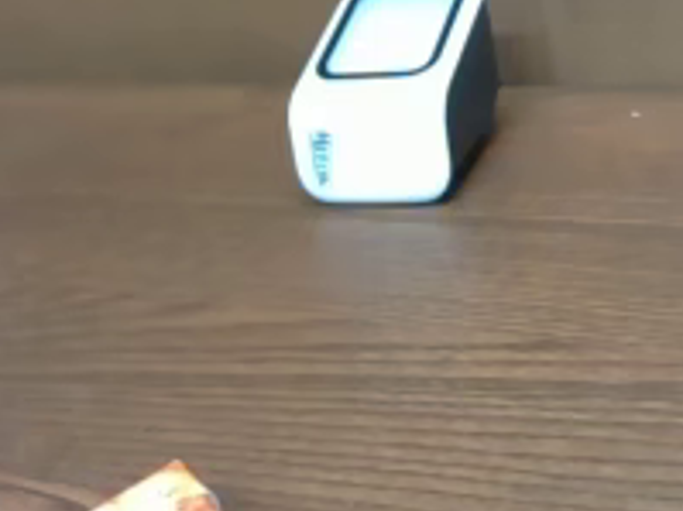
Prompt: What's the as-the-crow-flies distance from the spot at [207, 36] to the spot at [173, 450] in inches? Answer in a sentence.
Response: As the crow flies, the spot at [207, 36] to the spot at [173, 450] is 18.5 inches.

Prompt: camera to the spot at [207, 36] distance pls
Use inches. Answer in a sentence.
Response: From the look of it, the spot at [207, 36] is 33.8 inches from the camera.

Prompt: Depth estimate for the spot at [128, 142], please. Use inches. Answer in a sentence.
Response: In this image, the depth of the spot at [128, 142] is roughly 30.8 inches.

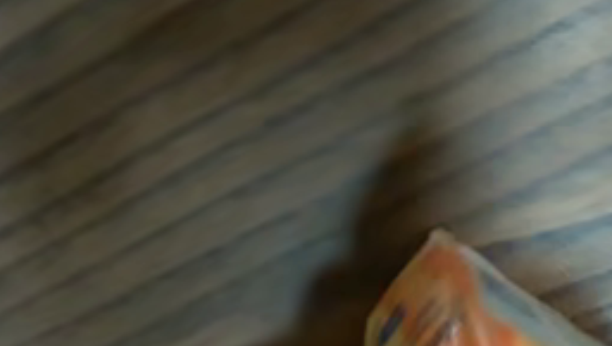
Prompt: What's the as-the-crow-flies distance from the spot at [441, 280] to the spot at [251, 280] in inches? Answer in a sentence.
Response: As the crow flies, the spot at [441, 280] to the spot at [251, 280] is 1.4 inches.

Prompt: camera to the spot at [251, 280] distance pls
Use inches. Answer in a sentence.
Response: From the look of it, the spot at [251, 280] is 5.3 inches from the camera.

Prompt: Depth estimate for the spot at [55, 301], please. Use inches. Answer in a sentence.
Response: In this image, the depth of the spot at [55, 301] is roughly 5.4 inches.

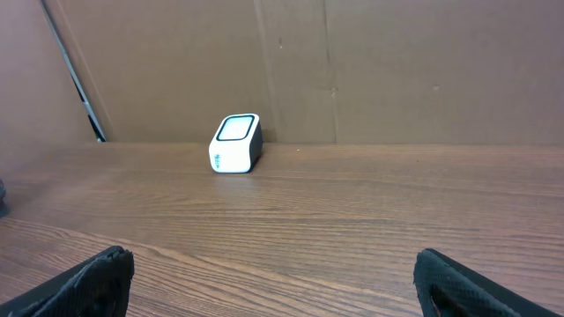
Prompt: What's the as-the-crow-flies distance from the spot at [390, 26] to the spot at [432, 22] in inches? Answer in a sentence.
Response: As the crow flies, the spot at [390, 26] to the spot at [432, 22] is 2.6 inches.

Prompt: camera to the spot at [117, 255] distance pls
Use inches. Answer in a sentence.
Response: From the look of it, the spot at [117, 255] is 3.4 inches from the camera.

Prompt: Depth estimate for the spot at [255, 160], please. Use inches. Answer in a sentence.
Response: In this image, the depth of the spot at [255, 160] is roughly 24.8 inches.

